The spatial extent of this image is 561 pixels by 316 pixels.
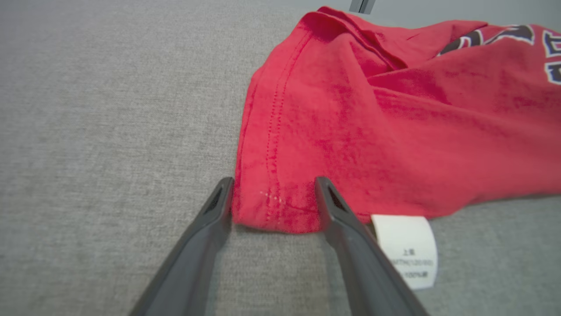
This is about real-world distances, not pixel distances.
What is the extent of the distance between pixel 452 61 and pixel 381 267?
139 millimetres

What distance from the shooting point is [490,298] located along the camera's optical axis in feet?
0.29

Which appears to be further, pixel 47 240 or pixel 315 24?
pixel 315 24

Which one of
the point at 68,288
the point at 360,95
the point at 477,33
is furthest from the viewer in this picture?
the point at 477,33

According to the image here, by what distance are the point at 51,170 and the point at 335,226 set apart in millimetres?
126

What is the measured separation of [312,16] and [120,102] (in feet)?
0.52

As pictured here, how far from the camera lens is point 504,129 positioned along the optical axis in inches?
4.80

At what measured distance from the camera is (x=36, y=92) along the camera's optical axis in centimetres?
12.2

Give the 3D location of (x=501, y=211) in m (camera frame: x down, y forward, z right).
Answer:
(0.032, 0.110, 0.120)

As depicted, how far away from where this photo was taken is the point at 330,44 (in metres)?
0.16

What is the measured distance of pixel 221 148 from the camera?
111mm

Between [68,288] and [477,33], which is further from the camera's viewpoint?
[477,33]

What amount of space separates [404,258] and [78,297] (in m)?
0.12

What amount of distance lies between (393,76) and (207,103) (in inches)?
4.67

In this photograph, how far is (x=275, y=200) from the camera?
91 millimetres

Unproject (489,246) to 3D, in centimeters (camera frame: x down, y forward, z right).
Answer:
(4.6, 10.0, 10.3)

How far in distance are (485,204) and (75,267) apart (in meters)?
0.19

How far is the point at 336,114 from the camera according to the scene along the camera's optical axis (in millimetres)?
120

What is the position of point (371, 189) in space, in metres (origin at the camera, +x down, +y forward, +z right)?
(0.017, 0.101, 0.044)

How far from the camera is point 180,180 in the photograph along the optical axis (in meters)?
0.10

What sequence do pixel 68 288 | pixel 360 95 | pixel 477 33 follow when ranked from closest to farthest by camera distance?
pixel 68 288
pixel 360 95
pixel 477 33

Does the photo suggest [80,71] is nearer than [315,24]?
Yes

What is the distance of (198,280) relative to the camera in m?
0.07
